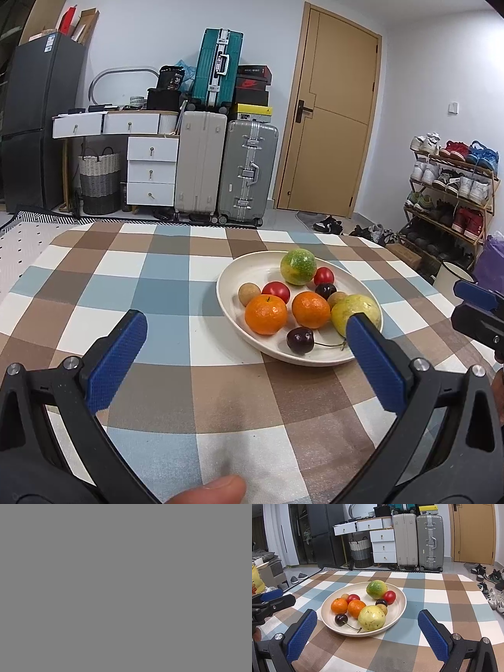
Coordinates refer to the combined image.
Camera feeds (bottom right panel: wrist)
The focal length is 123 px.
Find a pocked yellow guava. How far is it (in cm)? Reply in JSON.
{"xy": [372, 618], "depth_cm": 22.0}
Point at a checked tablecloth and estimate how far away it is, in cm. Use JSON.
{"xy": [452, 598], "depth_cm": 29.6}
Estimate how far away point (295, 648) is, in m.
0.062
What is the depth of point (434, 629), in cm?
7.4
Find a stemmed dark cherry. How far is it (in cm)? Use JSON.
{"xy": [341, 619], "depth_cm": 26.5}
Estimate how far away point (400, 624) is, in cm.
25.5
